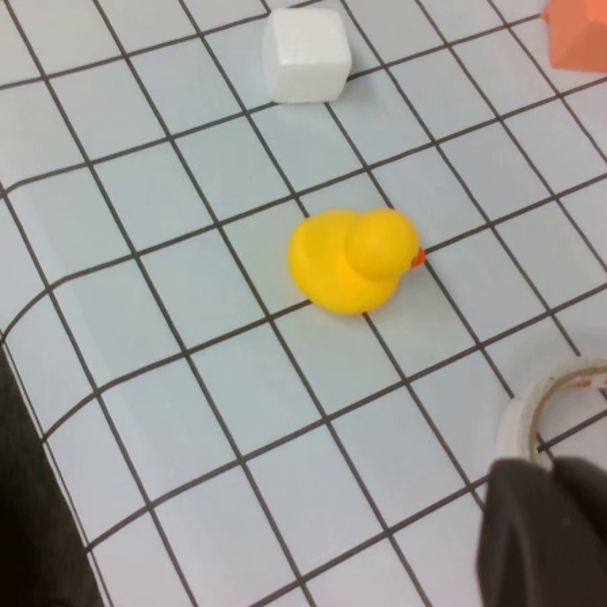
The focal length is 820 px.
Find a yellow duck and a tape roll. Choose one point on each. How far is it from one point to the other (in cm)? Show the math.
Yellow duck: at (348, 258), depth ≈ 35.0 cm
Tape roll: at (520, 420), depth ≈ 32.7 cm
Offset across the image ≈ 9.2 cm
Depth offset = 35.0 - 32.7 = 2.3 cm
Straight-line distance = √(offset across the image² + depth offset²) = √(9.2² + 2.3²) = 9.5 cm
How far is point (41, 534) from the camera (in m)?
0.98
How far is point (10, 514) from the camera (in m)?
0.98
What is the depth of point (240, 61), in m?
0.41
